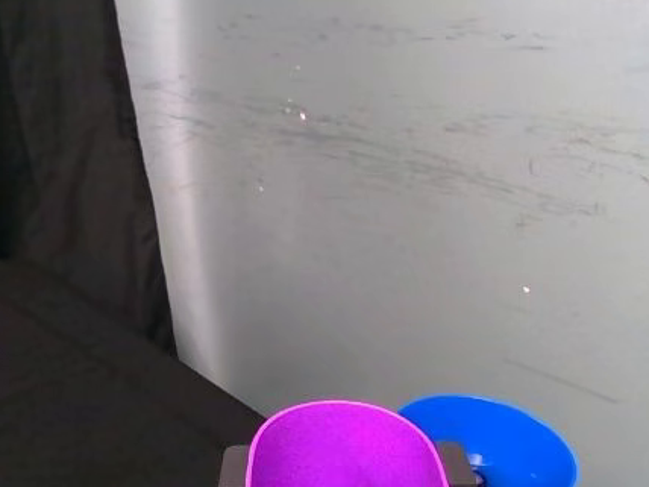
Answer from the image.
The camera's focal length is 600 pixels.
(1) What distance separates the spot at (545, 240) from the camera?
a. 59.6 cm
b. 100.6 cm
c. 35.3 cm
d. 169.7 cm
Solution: a
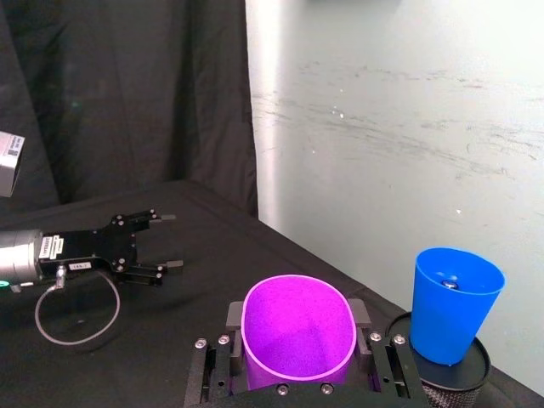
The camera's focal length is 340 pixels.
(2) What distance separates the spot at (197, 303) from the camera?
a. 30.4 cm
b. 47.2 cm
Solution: b
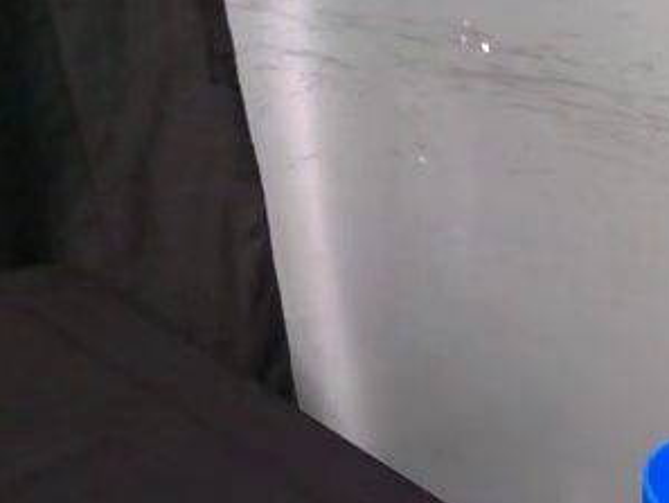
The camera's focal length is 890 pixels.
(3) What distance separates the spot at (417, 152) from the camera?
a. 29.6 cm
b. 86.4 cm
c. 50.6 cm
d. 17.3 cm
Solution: b
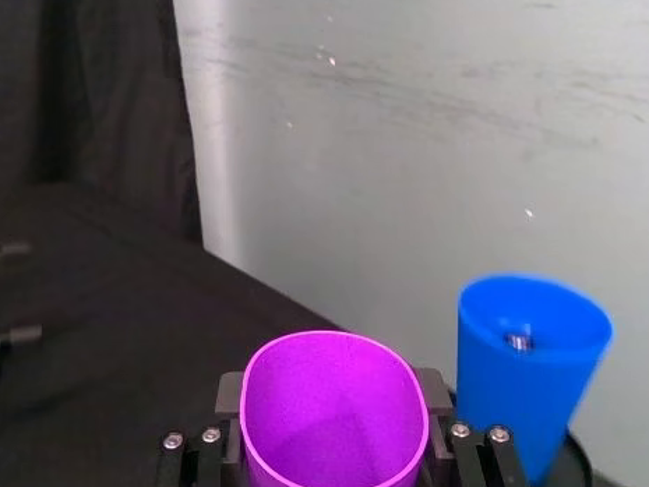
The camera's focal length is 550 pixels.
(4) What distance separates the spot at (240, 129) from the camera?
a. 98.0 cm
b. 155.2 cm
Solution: a
